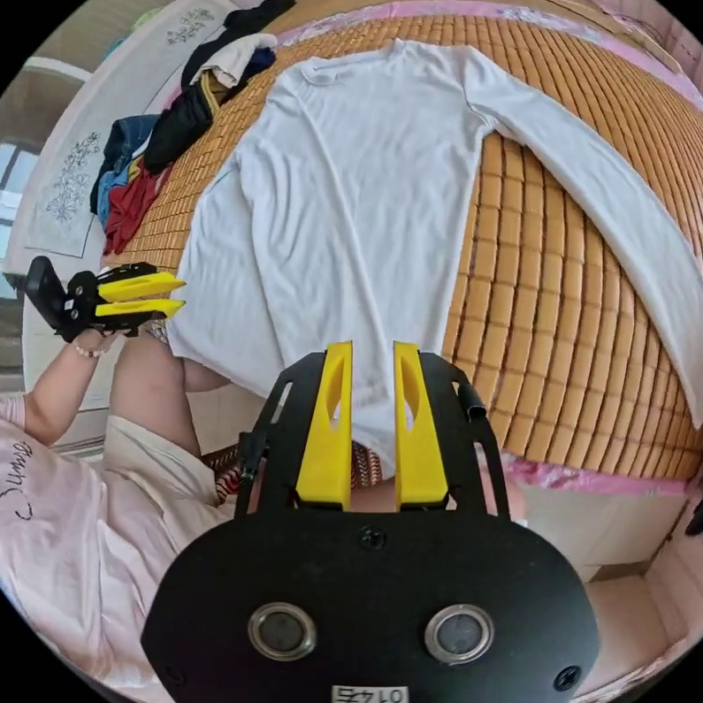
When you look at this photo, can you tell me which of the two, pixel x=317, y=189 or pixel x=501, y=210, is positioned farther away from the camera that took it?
pixel x=317, y=189

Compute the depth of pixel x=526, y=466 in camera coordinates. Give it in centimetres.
21.1 cm

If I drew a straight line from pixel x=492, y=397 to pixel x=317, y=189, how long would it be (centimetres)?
32.5 cm

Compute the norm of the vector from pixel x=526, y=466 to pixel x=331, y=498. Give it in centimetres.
26.3 cm

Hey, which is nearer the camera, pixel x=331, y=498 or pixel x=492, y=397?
pixel x=331, y=498

